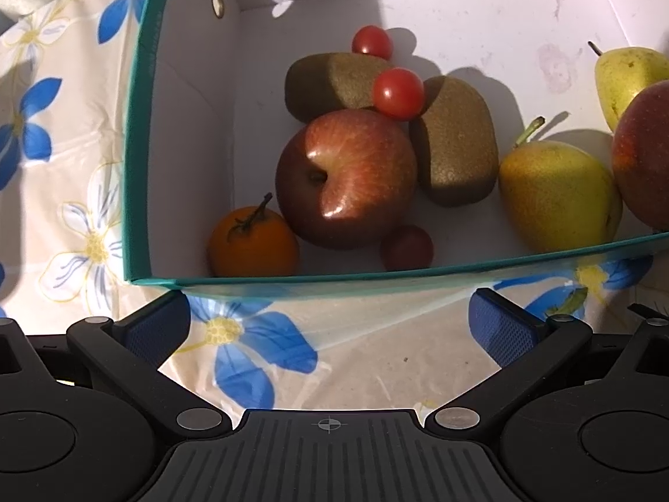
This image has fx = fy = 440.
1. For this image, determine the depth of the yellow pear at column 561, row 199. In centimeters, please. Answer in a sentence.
In this image, the depth of the yellow pear at column 561, row 199 is roughly 17.2 centimeters.
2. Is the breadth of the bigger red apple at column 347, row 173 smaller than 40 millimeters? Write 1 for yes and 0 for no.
0
